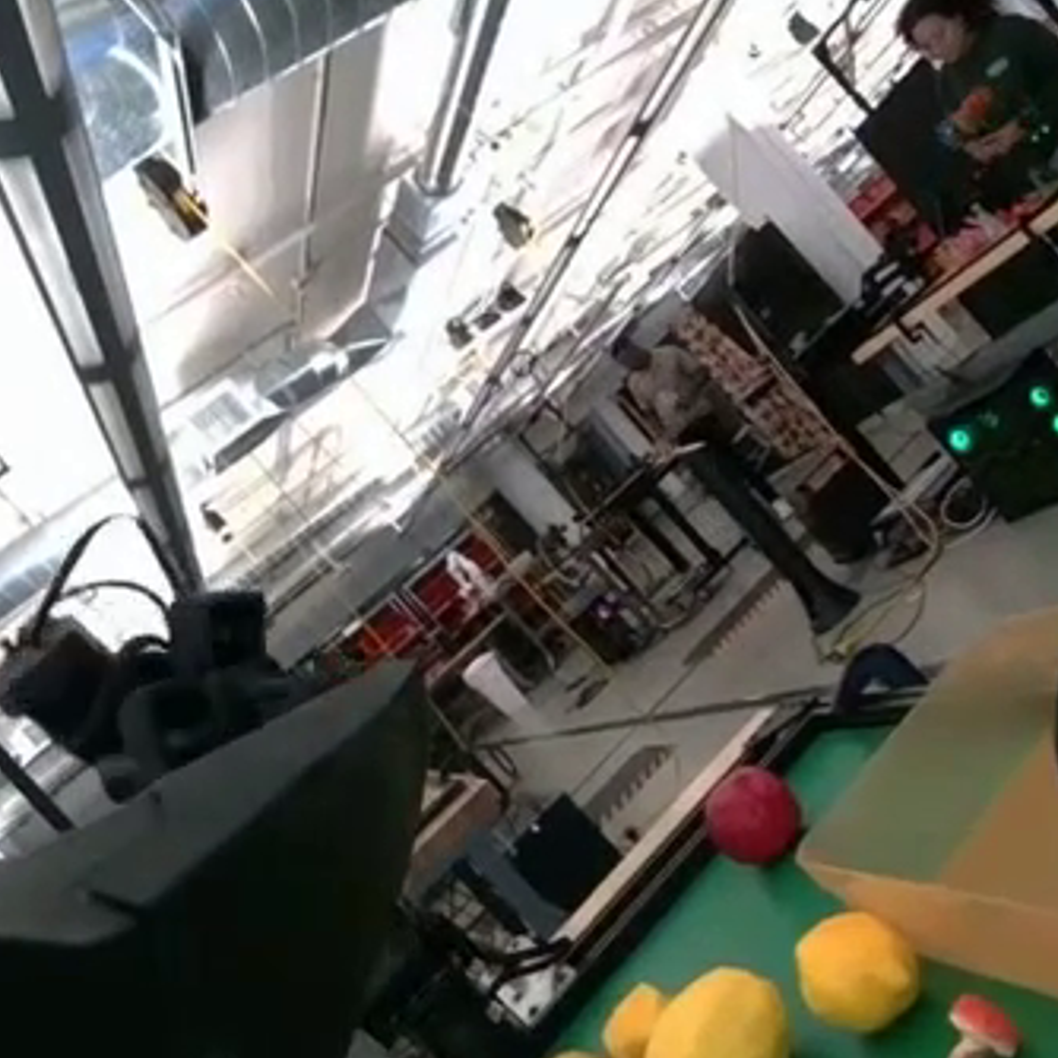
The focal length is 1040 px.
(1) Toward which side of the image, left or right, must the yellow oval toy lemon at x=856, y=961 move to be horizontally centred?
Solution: Left
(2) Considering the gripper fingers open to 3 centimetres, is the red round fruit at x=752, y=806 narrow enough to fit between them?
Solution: No
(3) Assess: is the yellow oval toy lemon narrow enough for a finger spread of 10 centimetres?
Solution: Yes
